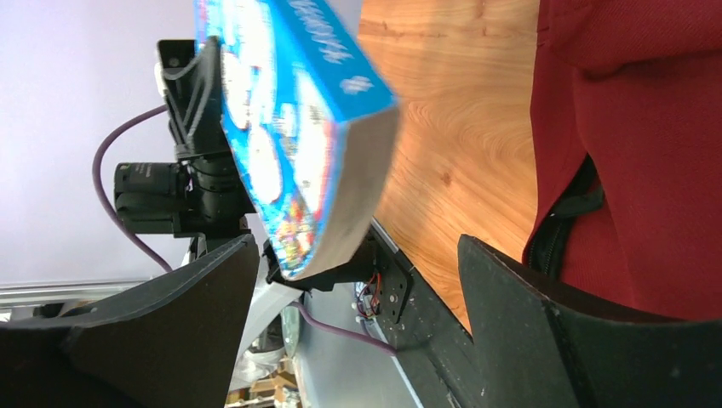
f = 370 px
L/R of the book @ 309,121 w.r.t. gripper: Left
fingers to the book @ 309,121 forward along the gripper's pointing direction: 0.03 metres
